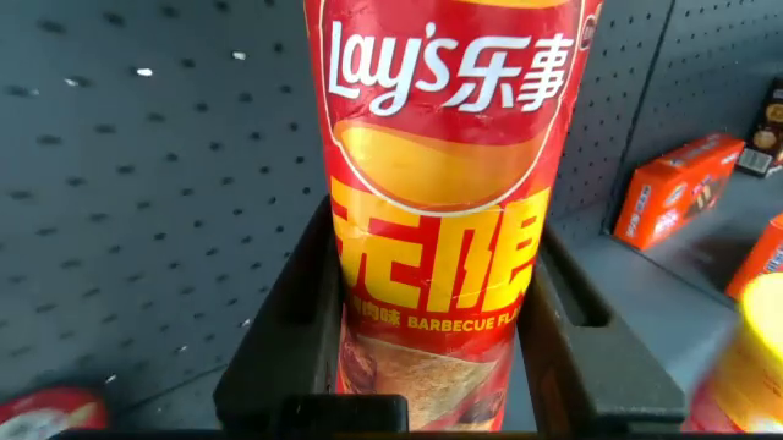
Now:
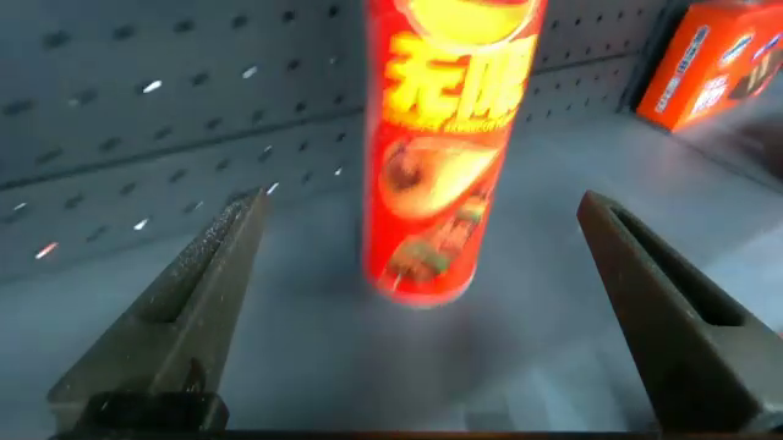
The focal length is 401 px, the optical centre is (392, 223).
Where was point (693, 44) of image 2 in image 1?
[642, 195]
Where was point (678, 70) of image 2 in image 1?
[636, 210]
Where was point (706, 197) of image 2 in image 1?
[665, 311]
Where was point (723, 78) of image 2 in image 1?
[672, 211]
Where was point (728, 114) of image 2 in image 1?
[685, 228]
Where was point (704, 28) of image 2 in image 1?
[646, 186]
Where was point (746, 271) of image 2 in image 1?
[689, 376]
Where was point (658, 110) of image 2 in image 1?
[629, 235]
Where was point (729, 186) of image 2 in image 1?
[684, 298]
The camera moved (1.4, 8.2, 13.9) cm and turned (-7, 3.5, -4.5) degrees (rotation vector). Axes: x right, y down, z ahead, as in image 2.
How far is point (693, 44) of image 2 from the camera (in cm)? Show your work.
Same point in image 1: (642, 195)
Lens distortion: small
Without the rotation = (642, 195) rotated by (7, -3.5, 4.5) degrees = (615, 166)
Disparity in y = 166 - 44 = 122 px
Pixels from centre = 166 - 223 = -57 px
Depth = (focal length × move down - pixels from centre × move ahead) / disparity = (401 × 8.2 - (-57) × 13.9) / 122 = (3288.2 - (-792.3)) / 122 = 4080.5 / 122 = 33.4 cm
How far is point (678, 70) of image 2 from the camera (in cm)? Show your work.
Same point in image 1: (636, 210)
Lens distortion: small
Without the rotation = (636, 210) rotated by (7, -3.5, 4.5) degrees = (608, 180)
Disparity in y = 180 - 70 = 110 px
Pixels from centre = 180 - 223 = -43 px
Depth = (focal length × move down - pixels from centre × move ahead) / disparity = (401 × 8.2 - (-43) × 13.9) / 110 = (3288.2 - (-597.7)) / 110 = 3885.9 / 110 = 35.3 cm
